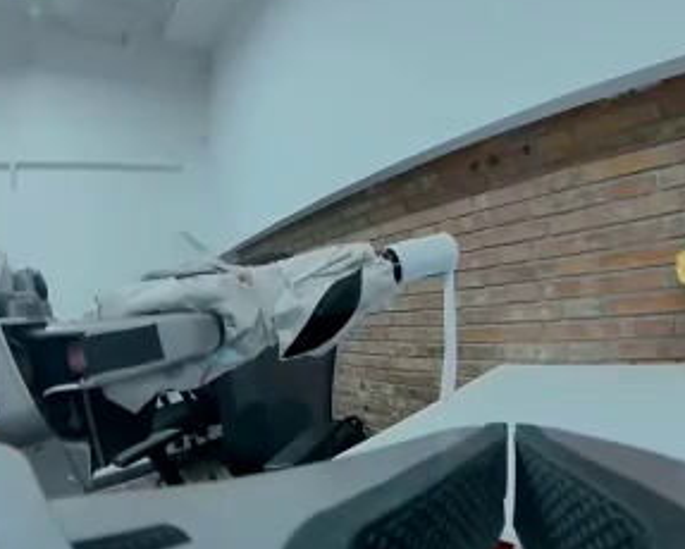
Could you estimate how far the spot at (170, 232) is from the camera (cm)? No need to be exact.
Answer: 305 cm from the camera.
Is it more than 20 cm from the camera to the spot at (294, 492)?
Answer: no
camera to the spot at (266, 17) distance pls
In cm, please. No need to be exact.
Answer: Roughly 211 cm from the viewpoint.
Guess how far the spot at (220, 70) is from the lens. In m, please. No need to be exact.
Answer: 2.88 m or so.
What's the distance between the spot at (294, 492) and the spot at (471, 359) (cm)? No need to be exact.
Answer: About 117 cm, straight-line.
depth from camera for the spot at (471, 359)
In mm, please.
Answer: Looks like 1147 mm.
